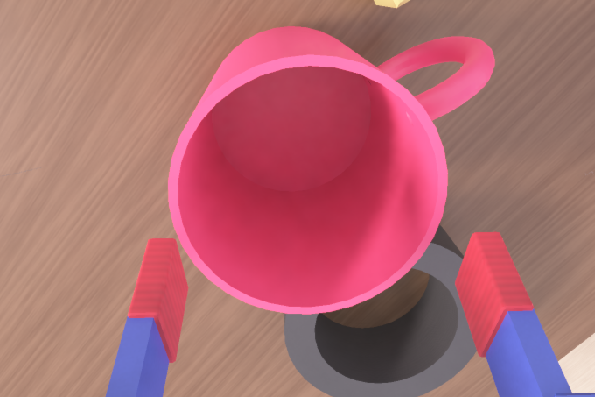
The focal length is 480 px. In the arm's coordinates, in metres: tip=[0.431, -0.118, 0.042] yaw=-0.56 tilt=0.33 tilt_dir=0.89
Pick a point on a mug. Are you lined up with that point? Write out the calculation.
Mug: at (316, 168)
Spot straight below the gripper: (297, 143)
Offset right in the image ≈ 0.010 m
Offset up in the image ≈ -0.014 m
Image right, in the arm's axes = (cos(yaw), sin(yaw)) = (cos(-0.56), sin(-0.56)) = (0.847, -0.531)
Image up, in the arm's axes = (-sin(yaw), cos(yaw)) = (0.531, 0.847)
Move = offset right × image right + offset up × image up = 0.010 × (0.847, -0.531) + (-0.014) × (0.531, 0.847) = (0.001, -0.017) m
Target = tip + move = (0.431, -0.118) + (0.001, -0.017) = (0.432, -0.135) m
Distance to move = √(0.001² + (-0.017)²) = 0.017 m
Lined up (within 0.02 m)? 0.017 < 0.02, so yes
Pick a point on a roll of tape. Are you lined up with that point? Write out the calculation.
Roll of tape: at (392, 346)
Spot straight below the gripper: (297, 143)
Offset right in the image ≈ 0.056 m
Offset up in the image ≈ -0.124 m
Image right, in the arm's axes = (cos(yaw), sin(yaw)) = (cos(-0.56), sin(-0.56)) = (0.847, -0.531)
Image up, in the arm's axes = (-sin(yaw), cos(yaw)) = (0.531, 0.847)
Move = offset right × image right + offset up × image up = 0.056 × (0.847, -0.531) + (-0.124) × (0.531, 0.847) = (-0.018, -0.135) m
Target = tip + move = (0.431, -0.118) + (-0.018, -0.135) = (0.413, -0.253) m
Distance to move = √((-0.018)² + (-0.135)²) = 0.136 m
Lined up (within 0.02 m)? 0.136 ≥ 0.02, so no
